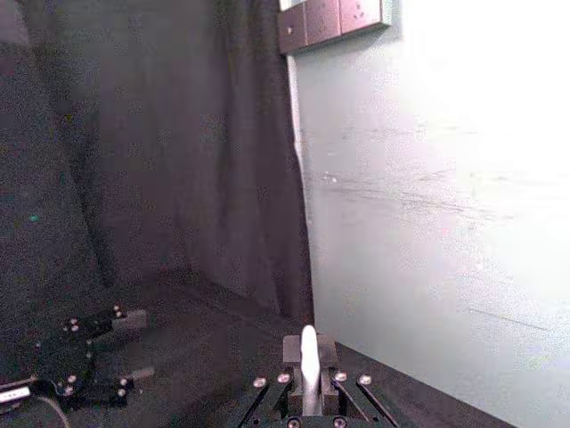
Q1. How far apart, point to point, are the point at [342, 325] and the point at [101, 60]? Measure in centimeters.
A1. 81.0 cm.

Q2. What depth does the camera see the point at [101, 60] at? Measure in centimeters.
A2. 67.5 cm.

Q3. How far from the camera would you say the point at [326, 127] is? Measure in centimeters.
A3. 80.4 cm.

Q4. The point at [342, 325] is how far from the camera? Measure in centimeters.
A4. 90.8 cm.

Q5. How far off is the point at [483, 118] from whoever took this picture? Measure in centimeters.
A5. 57.0 cm.

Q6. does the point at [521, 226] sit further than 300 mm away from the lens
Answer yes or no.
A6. Yes.

